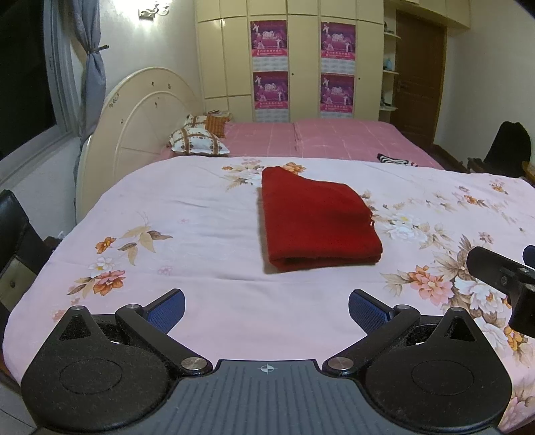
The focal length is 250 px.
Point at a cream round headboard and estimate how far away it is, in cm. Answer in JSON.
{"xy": [134, 124], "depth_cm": 124.4}
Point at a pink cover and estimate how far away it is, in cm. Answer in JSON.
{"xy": [328, 141], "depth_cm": 157.3}
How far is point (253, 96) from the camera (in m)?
2.491
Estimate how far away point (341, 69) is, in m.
2.208
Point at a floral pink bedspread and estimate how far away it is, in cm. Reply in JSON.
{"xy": [187, 228], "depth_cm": 51.9}
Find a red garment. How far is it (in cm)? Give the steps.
Location: (314, 218)
Edge pixels: (263, 220), (371, 211)
Span in pixels = sqrt((371 - 263)^2 + (220 - 211)^2) = 108 px
Actual span ≈ 21.9 cm
Depth = focal length * actual span / span in pixels = 250 * 21.9 / 108 = 50.7 cm
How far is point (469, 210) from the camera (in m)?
0.555
